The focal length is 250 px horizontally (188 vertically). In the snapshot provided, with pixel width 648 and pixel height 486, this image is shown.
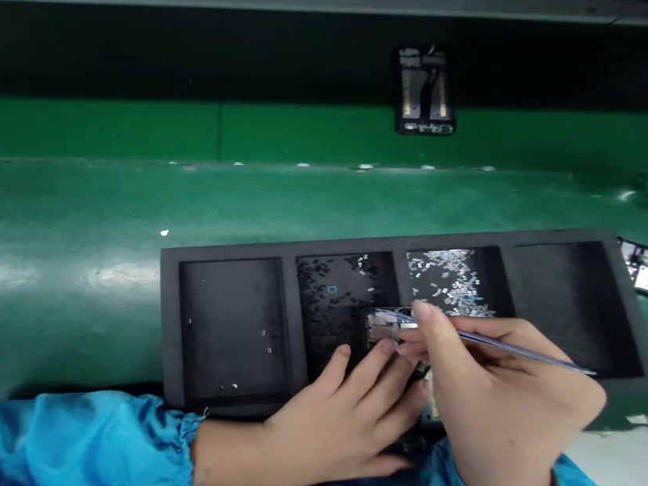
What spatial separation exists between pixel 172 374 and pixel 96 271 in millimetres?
164

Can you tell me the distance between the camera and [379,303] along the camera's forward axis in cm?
30.0

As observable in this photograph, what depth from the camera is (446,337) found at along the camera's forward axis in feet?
0.665

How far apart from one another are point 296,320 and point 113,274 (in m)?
0.208

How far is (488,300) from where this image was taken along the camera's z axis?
34.8 centimetres

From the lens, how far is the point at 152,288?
23.2 centimetres

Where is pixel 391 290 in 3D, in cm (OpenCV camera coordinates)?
(7.0, 7.0, 30.8)

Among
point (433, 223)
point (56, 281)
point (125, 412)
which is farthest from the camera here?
point (433, 223)

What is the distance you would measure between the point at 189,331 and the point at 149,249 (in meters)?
0.127

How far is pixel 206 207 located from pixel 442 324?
25.6cm

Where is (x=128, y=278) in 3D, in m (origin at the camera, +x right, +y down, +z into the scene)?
(-0.210, 0.052, 0.225)

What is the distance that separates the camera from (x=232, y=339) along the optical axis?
0.241 meters

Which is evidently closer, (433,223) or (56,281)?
(56,281)

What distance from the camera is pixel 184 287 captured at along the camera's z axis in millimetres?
233

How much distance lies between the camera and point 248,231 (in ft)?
0.910

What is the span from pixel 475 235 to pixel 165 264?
331 millimetres

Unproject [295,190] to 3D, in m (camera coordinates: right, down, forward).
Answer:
(-0.035, -0.082, 0.307)

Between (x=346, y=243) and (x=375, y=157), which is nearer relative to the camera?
(x=346, y=243)

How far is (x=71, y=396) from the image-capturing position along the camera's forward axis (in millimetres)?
170

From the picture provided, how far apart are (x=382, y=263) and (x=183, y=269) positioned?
21.9cm

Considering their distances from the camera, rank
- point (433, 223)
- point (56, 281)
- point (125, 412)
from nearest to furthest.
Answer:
point (125, 412) < point (56, 281) < point (433, 223)

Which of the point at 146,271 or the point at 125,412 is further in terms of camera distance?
the point at 146,271

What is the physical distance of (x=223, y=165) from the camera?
29.0cm
